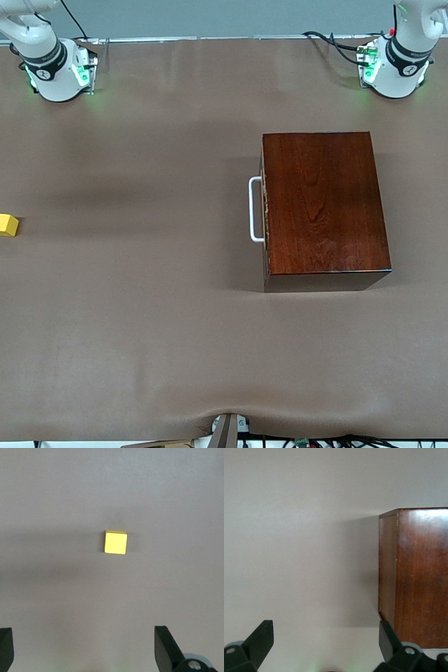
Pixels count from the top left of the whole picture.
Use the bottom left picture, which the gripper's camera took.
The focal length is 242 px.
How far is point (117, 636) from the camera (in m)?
0.675
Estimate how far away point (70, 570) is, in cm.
63.6
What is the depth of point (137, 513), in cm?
60.5
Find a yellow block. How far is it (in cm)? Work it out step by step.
Location: (116, 542)
Edges: (114, 554), (116, 530)
Size in the image = √((116 - 114)² + (554 - 530)²) = 24 px
True size ≈ 5.9 cm
Depth = focal length · true size / size in the image = 242 · 5.9 / 24 = 59.5 cm
